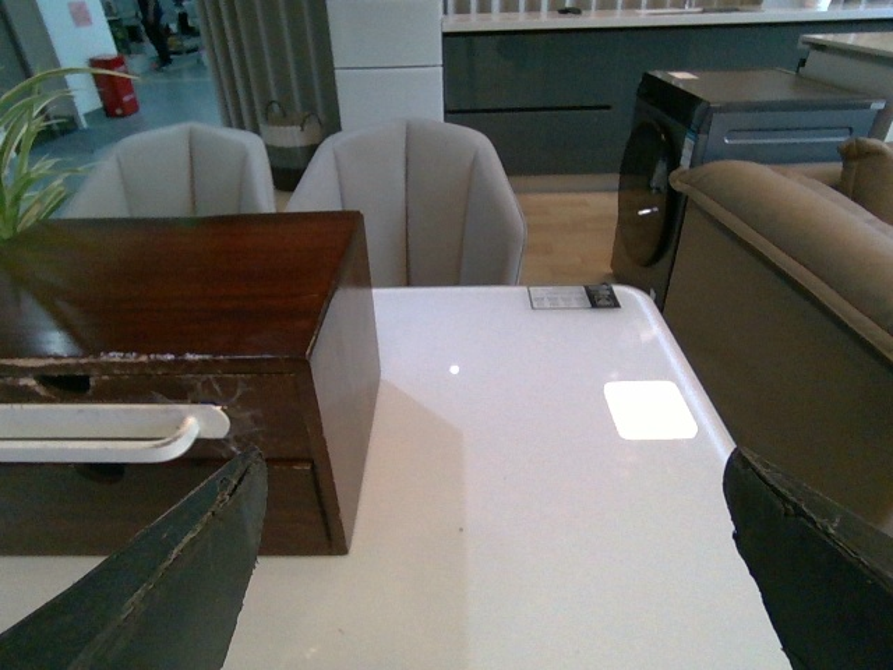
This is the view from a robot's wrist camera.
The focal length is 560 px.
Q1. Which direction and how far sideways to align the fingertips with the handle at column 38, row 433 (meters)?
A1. 0.288 m left.

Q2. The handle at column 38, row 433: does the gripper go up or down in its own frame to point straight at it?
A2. Down.

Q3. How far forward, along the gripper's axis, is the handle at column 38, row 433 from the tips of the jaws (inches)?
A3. Approximately 8.6 in.

